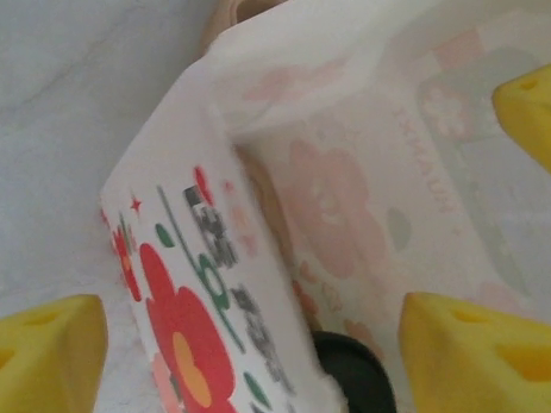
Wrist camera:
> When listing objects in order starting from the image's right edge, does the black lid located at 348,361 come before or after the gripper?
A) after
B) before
B)
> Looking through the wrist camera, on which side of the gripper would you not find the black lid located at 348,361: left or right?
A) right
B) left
B)
